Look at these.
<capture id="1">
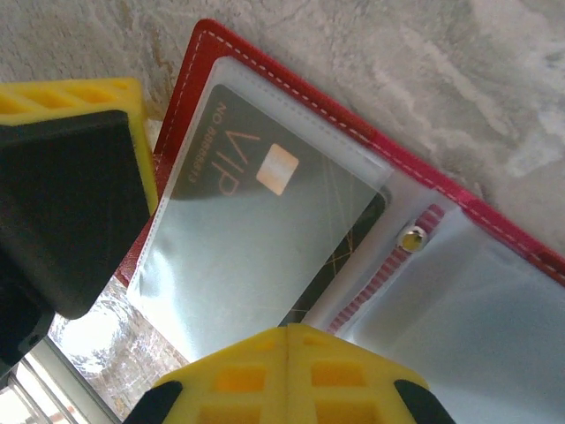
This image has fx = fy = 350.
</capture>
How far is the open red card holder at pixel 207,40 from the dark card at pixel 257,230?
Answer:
Just about 5.7 cm.
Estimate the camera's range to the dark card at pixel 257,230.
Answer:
That's 10.3 cm.
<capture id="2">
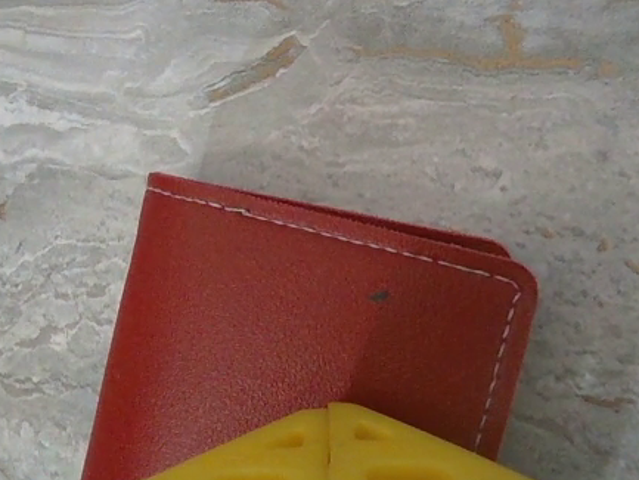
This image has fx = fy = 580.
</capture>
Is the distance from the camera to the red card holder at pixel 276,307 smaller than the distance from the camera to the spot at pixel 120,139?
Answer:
yep
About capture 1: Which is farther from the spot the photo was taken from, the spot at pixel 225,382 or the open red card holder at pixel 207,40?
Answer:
The more distant is the open red card holder at pixel 207,40.
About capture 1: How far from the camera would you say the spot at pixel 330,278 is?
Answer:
Approximately 9.6 cm.
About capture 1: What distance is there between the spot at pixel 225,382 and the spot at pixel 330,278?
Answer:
~3.9 cm
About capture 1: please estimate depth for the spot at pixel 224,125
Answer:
That's 10.0 cm.
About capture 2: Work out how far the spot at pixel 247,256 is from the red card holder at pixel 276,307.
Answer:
~1.1 cm
